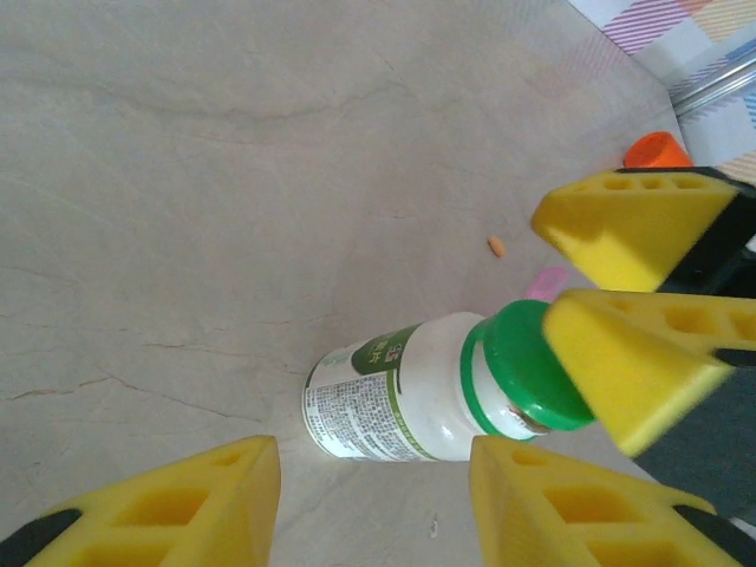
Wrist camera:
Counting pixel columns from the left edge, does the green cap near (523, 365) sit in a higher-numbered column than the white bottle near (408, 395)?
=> yes
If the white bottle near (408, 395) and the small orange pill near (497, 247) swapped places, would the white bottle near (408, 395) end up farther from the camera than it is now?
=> yes
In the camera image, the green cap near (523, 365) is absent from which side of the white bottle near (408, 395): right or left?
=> left
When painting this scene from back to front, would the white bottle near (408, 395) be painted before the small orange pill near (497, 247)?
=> no
